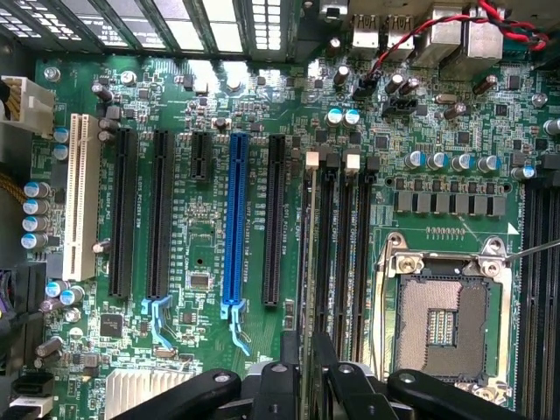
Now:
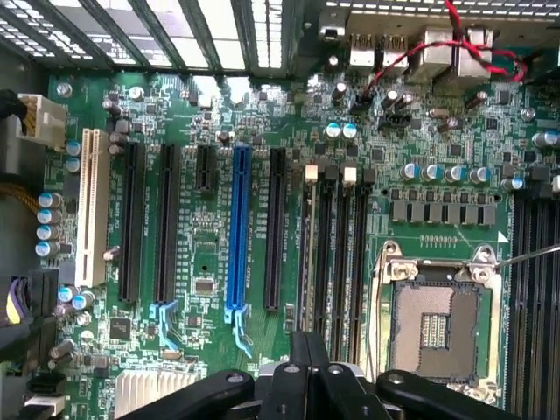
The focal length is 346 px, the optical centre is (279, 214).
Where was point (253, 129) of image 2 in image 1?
[251, 116]
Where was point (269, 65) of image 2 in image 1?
[267, 46]
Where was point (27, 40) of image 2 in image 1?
[10, 18]
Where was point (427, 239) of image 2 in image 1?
[433, 231]
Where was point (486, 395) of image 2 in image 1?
[495, 394]
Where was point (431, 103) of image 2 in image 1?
[438, 88]
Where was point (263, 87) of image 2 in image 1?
[262, 71]
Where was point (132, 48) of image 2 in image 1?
[124, 30]
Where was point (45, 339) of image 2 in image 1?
[31, 337]
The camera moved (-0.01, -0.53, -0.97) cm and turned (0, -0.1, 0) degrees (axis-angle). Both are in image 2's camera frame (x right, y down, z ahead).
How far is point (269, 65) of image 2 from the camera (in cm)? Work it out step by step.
In image 1: (267, 46)
Lens distortion: small
Without the rotation = (267, 46) rotated by (0, 0.1, 0) degrees = (268, 46)
Disparity in y = 46 - 65 = -19 px
Pixels from centre = 46 - 214 = -168 px
Depth = (focal length * move down - pixels from centre * move ahead) / disparity = (346 * (-0.53) - (-168) * (-0.97)) / (-19) = (-183.38 - 162.96) / (-19) = -346.34 / (-19) = 18.2 cm
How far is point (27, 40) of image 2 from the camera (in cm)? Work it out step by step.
In image 1: (10, 18)
Lens distortion: small
Without the rotation = (10, 18) rotated by (0, 0.1, 0) degrees = (11, 18)
Disparity in y = 18 - 40 = -22 px
Pixels from centre = 18 - 214 = -196 px
Depth = (focal length * move down - pixels from centre * move ahead) / disparity = (346 * (-0.53) - (-196) * (-0.97)) / (-22) = (-183.38 - 190.12) / (-22) = -373.5 / (-22) = 17.0 cm
